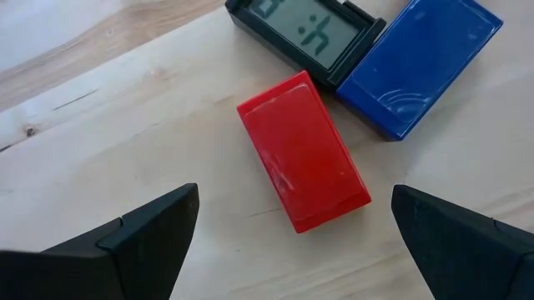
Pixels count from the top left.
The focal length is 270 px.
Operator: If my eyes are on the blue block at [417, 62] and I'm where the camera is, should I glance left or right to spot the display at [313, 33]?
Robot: Left
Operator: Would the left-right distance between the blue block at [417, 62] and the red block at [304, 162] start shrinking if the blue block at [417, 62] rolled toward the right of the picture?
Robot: No
